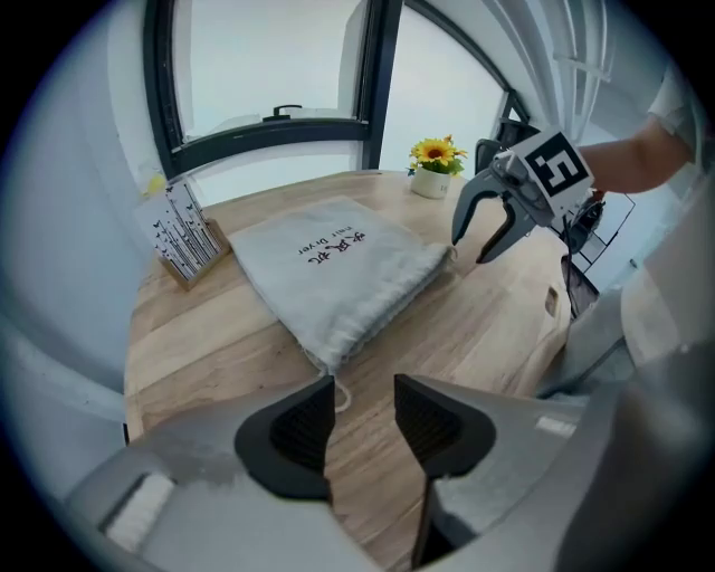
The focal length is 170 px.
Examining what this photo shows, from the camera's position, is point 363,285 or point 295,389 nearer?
point 295,389

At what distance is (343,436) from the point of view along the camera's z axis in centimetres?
11.3

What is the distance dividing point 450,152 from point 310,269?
448 mm

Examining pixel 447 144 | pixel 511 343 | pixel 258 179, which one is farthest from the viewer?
pixel 258 179

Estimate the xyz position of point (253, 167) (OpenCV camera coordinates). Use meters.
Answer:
(-0.473, -0.531, 0.565)

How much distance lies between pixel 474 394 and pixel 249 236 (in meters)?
0.335

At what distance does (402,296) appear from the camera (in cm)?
17.2

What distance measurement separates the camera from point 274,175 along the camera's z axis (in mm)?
649

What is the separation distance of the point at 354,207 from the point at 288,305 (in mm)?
257

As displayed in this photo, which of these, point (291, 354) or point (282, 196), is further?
point (282, 196)

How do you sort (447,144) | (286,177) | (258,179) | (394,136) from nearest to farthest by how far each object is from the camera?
(447,144) < (258,179) < (286,177) < (394,136)

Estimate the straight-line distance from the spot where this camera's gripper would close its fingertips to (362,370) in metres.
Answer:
0.047

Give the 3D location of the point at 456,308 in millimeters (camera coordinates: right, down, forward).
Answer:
(124, 27, 202)

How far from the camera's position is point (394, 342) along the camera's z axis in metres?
0.170

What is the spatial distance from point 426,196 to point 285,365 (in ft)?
1.714

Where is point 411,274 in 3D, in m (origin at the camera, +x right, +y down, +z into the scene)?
(0.059, -0.017, 0.192)

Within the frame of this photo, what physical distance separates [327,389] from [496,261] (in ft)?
1.193

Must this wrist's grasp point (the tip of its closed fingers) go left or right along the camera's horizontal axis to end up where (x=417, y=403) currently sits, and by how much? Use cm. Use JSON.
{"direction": "right", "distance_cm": 1.9}

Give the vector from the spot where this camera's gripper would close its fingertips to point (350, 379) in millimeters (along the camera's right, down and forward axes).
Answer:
(-18, 30, 34)

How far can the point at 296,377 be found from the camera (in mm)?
140

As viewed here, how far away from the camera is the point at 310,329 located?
0.151 meters

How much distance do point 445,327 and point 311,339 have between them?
149 millimetres

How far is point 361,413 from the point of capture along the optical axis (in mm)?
126

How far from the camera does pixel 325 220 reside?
299 mm

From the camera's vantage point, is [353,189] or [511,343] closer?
[511,343]

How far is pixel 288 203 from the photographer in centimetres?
35.2

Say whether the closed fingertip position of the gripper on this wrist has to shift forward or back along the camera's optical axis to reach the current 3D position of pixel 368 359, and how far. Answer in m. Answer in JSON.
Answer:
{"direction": "forward", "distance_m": 0.047}
